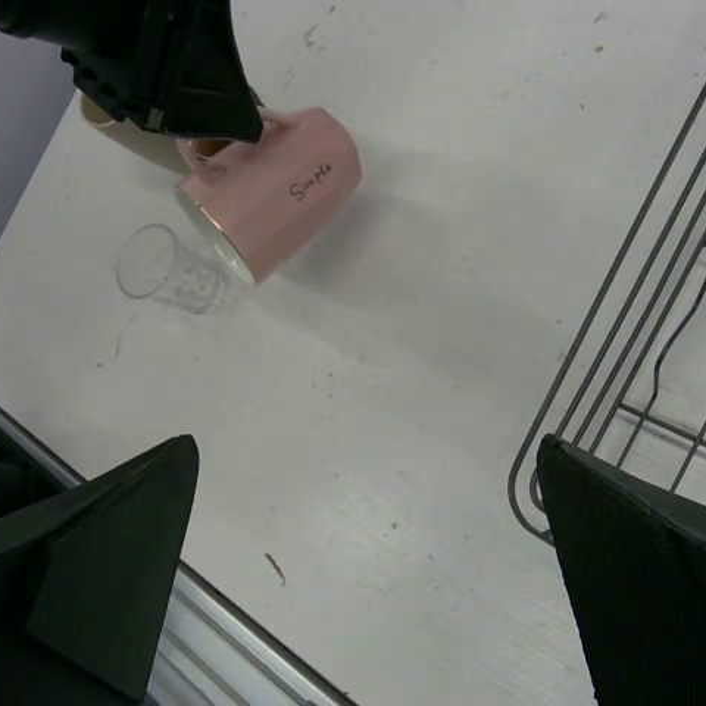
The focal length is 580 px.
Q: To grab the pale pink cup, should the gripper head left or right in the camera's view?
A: left
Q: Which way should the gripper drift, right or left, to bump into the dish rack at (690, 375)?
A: right
